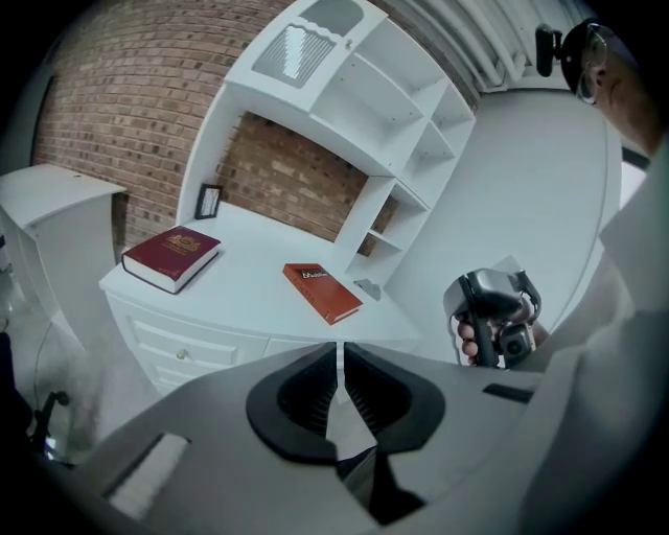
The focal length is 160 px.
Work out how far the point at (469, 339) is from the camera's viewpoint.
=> About 127 millimeters.
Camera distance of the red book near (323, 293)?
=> About 481 millimeters.
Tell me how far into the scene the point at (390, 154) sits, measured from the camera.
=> About 629 millimeters.
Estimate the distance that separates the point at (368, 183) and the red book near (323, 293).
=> About 613 millimeters.
